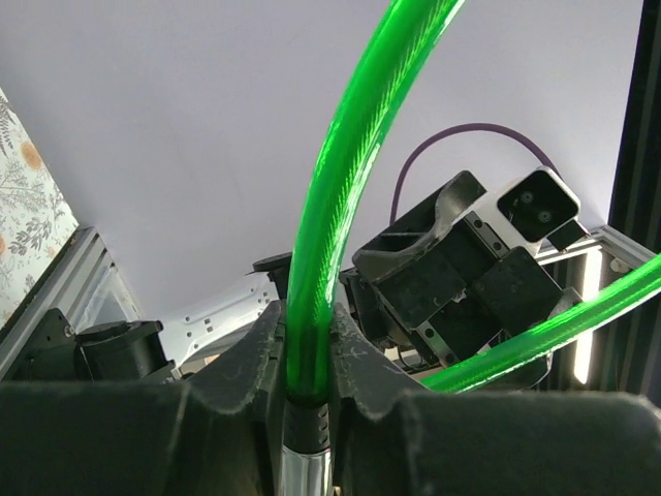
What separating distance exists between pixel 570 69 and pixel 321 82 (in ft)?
1.365

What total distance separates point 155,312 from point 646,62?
98.65 inches

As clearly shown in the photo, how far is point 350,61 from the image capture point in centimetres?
68.0

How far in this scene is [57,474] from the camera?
2.9 cm

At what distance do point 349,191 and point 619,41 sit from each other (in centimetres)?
85.2

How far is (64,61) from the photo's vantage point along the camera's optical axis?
0.608 metres

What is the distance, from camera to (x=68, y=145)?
66.0 centimetres

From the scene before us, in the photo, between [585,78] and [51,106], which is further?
[585,78]

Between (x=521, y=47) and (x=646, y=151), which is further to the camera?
(x=646, y=151)

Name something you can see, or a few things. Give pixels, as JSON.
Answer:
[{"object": "green cable lock", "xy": [341, 176]}]

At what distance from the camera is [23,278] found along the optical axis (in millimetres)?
518

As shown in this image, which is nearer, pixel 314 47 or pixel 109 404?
pixel 109 404

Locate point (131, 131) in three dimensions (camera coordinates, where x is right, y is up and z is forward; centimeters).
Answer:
(-30.6, 17.9, 66.9)

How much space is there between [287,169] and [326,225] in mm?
657

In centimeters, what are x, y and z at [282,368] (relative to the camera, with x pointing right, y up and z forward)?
(-1.1, -2.7, 10.1)

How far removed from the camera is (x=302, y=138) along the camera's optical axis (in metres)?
0.723

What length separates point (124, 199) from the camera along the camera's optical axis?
716mm

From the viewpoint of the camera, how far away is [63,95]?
2.058ft
